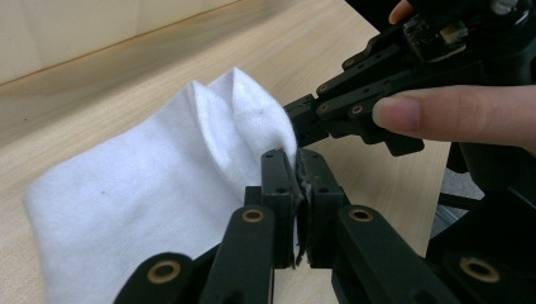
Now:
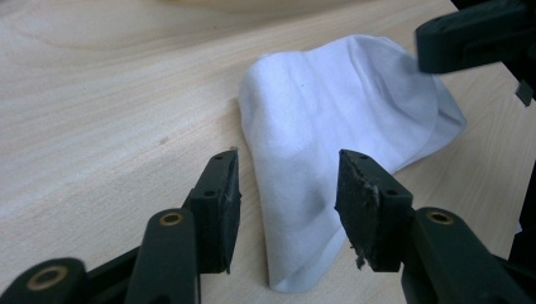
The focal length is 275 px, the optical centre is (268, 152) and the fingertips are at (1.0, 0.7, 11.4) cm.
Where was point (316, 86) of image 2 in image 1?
[134, 180]
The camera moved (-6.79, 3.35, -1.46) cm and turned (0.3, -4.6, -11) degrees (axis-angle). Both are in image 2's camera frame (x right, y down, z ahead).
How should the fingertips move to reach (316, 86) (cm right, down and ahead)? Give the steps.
Same point in image 1: (134, 180)
Lens distortion: small
Corrected for the turn = (134, 180) rotated by (-0.3, 4.6, 11) degrees = (157, 157)
Shift in x = 157 - 316 = -159 px
Pixels from centre = 157 - 268 = -111 px
Depth = (focal length · move right - pixels from centre · move ahead) / shift = (275 · (-6.79) - (-111) · (-1.46)) / (-159) = (-1867.25 - 162.06) / (-159) = -2029.31 / (-159) = 12.8 cm
Right of the camera = (x - centre x) · depth / focal length = (316 - 268) · 12.8 / 275 = 2.2 cm
Down from the camera = (y - centre y) · depth / focal length = (86 - 152) · 12.8 / 275 = -3.1 cm
Offset = (right, down, depth) - fingertips = (2.2, -3.1, 12.8) - (1.0, 0.7, 11.4) = (1.2, -3.8, 1.4) cm
If I closed now, would that point be between the fingertips? no
